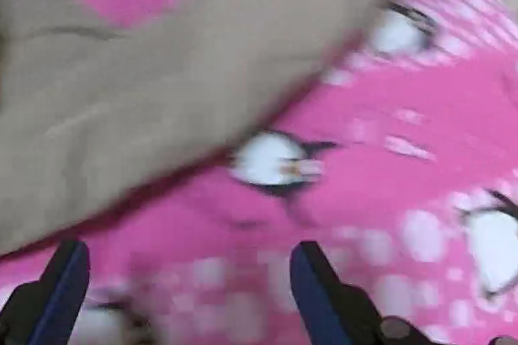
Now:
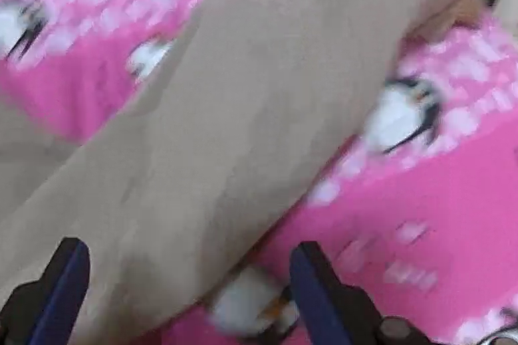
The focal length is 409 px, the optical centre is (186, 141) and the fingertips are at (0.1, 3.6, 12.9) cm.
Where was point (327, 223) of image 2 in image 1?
[337, 100]
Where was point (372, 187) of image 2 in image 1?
[376, 80]
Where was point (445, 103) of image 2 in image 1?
[441, 30]
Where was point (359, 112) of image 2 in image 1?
[367, 25]
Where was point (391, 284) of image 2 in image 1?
[390, 151]
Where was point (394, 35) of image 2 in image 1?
out of view
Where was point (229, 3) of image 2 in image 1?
out of view
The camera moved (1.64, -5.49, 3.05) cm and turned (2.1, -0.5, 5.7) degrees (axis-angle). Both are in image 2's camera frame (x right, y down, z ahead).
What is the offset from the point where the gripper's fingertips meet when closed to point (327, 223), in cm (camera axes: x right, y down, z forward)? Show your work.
Same point in image 1: (337, 100)
Lens distortion: small
Corrected for the turn = (337, 100) rotated by (-2.1, 0.5, -5.7) degrees = (336, 100)
Parallax in y = 100 - 223 = -123 px
Pixels from centre = 100 - 141 = -41 px
Depth = (focal length * move down - pixels from centre * move ahead) / parallax = (409 * (-5.49) - (-41) * 3.05) / (-123) = (-2245.41 - (-125.05)) / (-123) = -2120.36 / (-123) = 17.2 cm
Right of the camera ~ 6.3 cm
Down from the camera ~ 3.7 cm
Offset = (right, down, depth) - fingertips = (6.3, 3.7, 17.2) - (0.1, 3.6, 12.9) = (6.2, 0.1, 4.3) cm
Would closing now pinch that exact spot? no
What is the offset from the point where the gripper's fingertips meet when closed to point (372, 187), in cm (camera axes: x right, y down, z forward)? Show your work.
Same point in image 1: (376, 80)
Lens distortion: too large to triangulate
Estimated depth ~ 16.7 cm
Right of the camera ~ 8.2 cm
Down from the camera ~ 2.0 cm
Offset = (right, down, depth) - fingertips = (8.2, 2.0, 16.7) - (0.1, 3.6, 12.9) = (8.1, -1.6, 3.8) cm
Would closing now pinch that exact spot? no
